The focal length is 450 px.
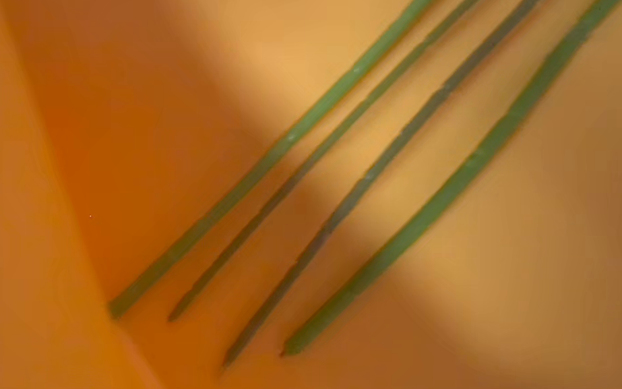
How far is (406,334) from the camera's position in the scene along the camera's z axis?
163 mm

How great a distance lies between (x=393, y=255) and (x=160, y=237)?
84 mm

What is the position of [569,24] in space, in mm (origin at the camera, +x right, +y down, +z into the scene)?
(84, -52, 184)

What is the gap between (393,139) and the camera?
0.569 feet

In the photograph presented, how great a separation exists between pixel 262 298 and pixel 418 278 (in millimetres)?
54

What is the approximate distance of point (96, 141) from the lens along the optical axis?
0.167 m

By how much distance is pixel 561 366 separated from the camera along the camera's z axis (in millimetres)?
165

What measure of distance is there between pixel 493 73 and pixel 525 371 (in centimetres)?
9.4

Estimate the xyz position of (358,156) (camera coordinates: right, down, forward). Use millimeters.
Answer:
(15, -12, 172)

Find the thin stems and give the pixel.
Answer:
[447, 92]

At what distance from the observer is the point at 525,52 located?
0.182 meters

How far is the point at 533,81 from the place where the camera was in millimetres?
180

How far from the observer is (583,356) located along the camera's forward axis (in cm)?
16.6

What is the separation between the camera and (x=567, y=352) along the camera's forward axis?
0.166m

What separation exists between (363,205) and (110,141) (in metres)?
0.098
